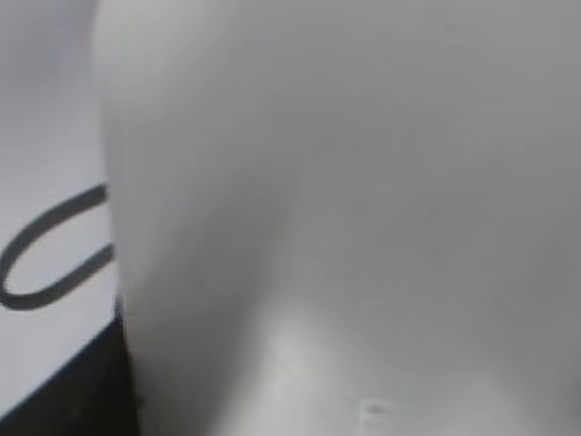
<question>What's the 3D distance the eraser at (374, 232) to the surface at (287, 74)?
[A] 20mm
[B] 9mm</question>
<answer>[A] 20mm</answer>
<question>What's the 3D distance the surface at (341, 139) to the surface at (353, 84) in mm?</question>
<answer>6mm</answer>
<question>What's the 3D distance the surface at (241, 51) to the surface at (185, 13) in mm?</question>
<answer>7mm</answer>
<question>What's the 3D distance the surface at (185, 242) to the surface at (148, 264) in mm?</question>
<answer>5mm</answer>
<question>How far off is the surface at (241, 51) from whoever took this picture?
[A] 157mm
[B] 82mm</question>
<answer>[B] 82mm</answer>
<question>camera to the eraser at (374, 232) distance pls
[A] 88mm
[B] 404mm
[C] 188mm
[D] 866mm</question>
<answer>[A] 88mm</answer>
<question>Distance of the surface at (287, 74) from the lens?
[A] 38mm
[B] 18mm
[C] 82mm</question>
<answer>[C] 82mm</answer>
